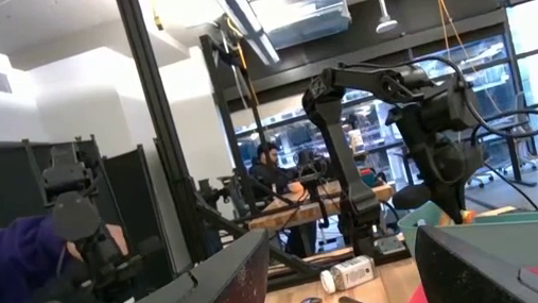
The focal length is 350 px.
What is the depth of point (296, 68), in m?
4.112
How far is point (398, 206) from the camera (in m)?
0.555
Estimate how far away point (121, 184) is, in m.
3.513
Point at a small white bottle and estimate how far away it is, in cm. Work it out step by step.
Position in the image: (350, 273)
Opposite edges: (322, 284), (373, 265)
Size in pixels = √((373 - 322)² + (284 - 265)²) = 54 px
True size ≈ 11.1 cm
Distance = focal length · true size / size in pixels = 350 · 11.1 / 54 = 71.9 cm
